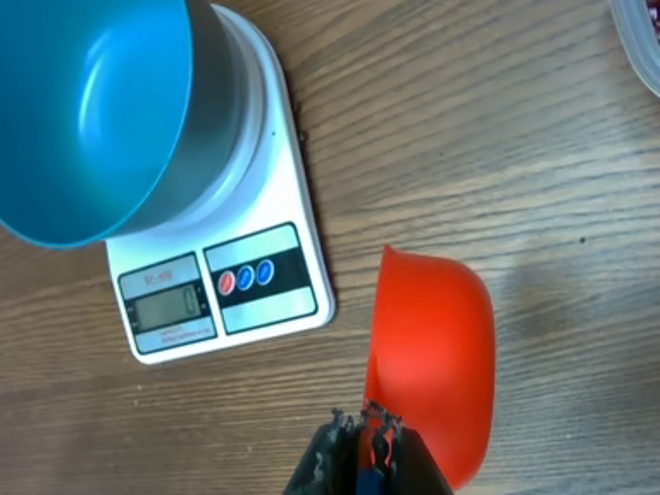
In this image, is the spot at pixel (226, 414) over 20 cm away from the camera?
Yes.
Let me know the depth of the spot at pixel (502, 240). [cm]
About 29 cm.
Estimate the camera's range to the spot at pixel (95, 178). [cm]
About 36 cm.
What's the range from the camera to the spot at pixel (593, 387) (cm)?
About 27 cm.
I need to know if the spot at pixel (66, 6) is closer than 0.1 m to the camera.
No.
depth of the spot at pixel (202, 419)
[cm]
About 38 cm.
